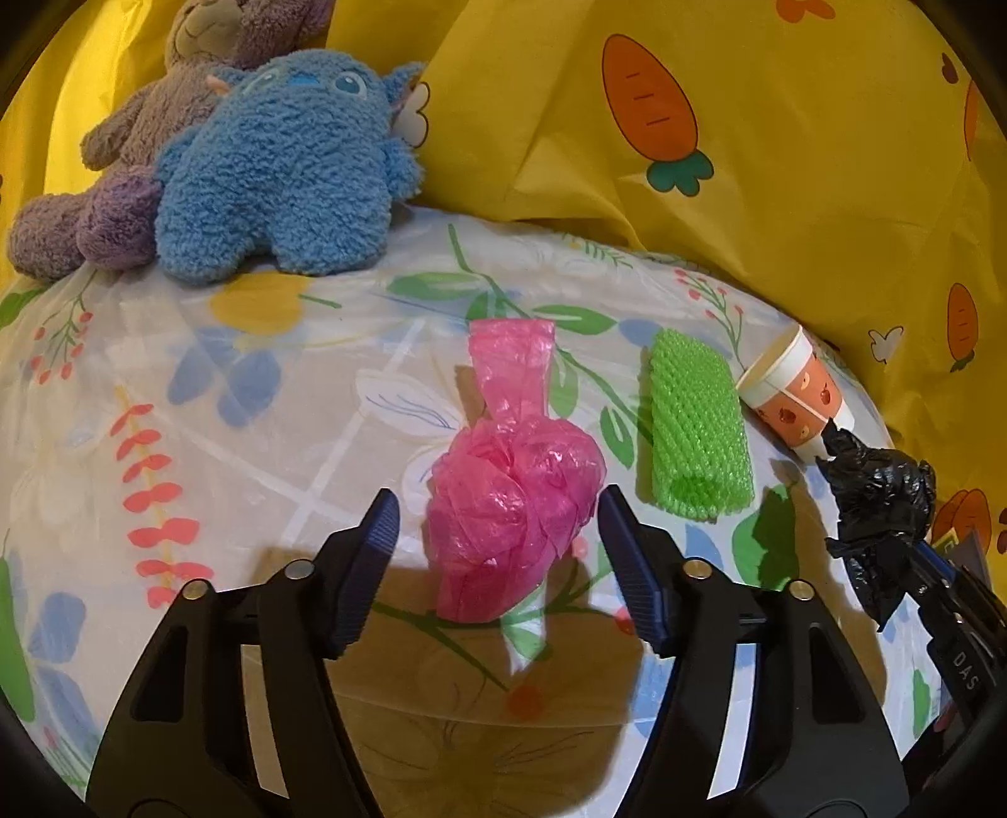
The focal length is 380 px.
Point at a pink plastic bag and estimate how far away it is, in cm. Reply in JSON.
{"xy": [519, 481], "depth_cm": 9.9}
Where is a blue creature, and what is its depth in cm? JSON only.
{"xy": [299, 168], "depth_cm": 17.2}
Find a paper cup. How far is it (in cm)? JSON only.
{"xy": [792, 390], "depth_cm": 18.4}
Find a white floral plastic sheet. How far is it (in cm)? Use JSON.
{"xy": [180, 433], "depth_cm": 12.5}
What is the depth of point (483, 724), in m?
0.090
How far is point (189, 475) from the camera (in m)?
0.116
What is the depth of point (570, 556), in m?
0.140
